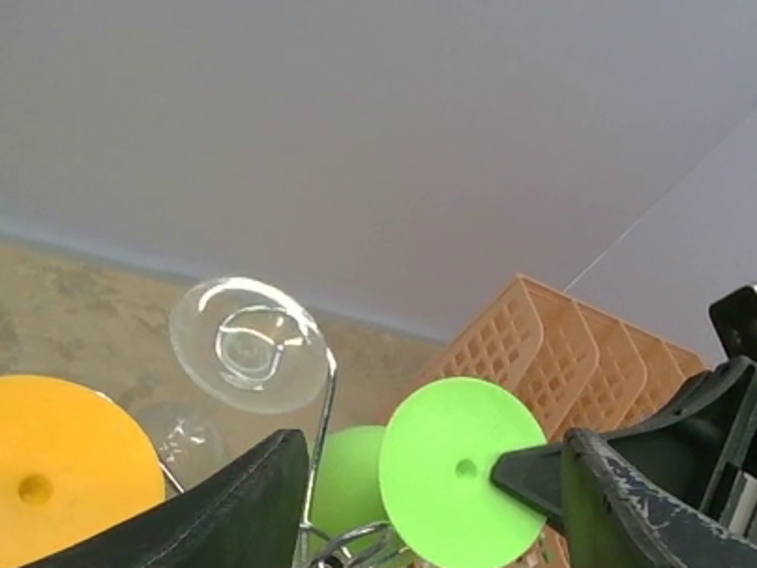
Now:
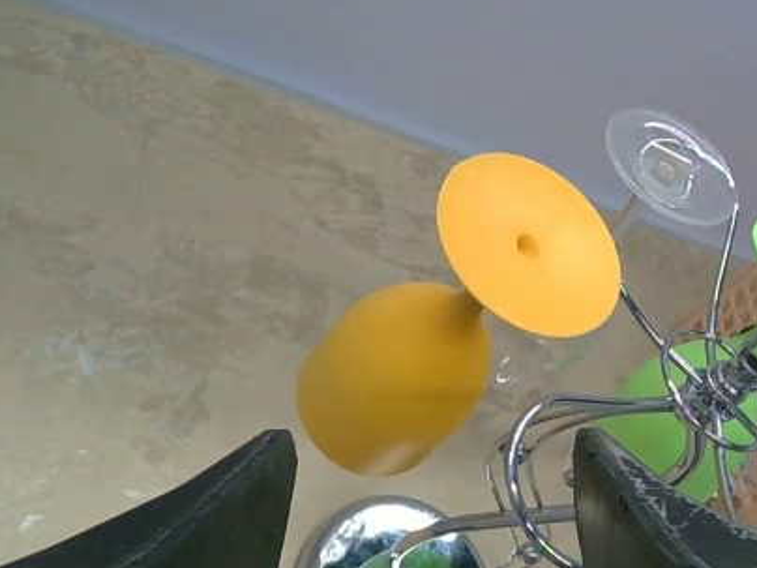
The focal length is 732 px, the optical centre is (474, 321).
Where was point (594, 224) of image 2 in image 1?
[133, 440]
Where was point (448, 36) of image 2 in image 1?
[87, 143]
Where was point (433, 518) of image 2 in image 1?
out of view
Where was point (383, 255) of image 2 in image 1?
hidden
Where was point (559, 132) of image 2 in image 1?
[232, 235]
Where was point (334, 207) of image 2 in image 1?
out of view
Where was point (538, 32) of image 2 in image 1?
[191, 139]
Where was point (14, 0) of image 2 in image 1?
out of view
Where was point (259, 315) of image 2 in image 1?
out of view
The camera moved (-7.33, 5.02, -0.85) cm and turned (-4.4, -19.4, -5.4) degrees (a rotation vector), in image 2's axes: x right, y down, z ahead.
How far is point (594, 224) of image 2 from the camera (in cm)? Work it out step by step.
Match in image 1: (133, 440)
Lens distortion: small
With the camera's turn undone = (133, 440) rotated by (4.4, 19.4, 5.4) degrees = (398, 356)
Shift in x = 398 - 594 = -196 px
Pixels from centre = 398 - 474 = -76 px
Depth = (focal length * move right - pixels from centre * move ahead) / shift = (732 * (-7.33) - (-76) * (-0.85)) / (-196) = (-5365.56 - 64.6) / (-196) = -5430.16 / (-196) = 27.7 cm
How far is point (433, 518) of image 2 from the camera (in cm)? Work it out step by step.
Match in image 1: out of view, so can't triangulate
Depth by eye ~ 54.6 cm
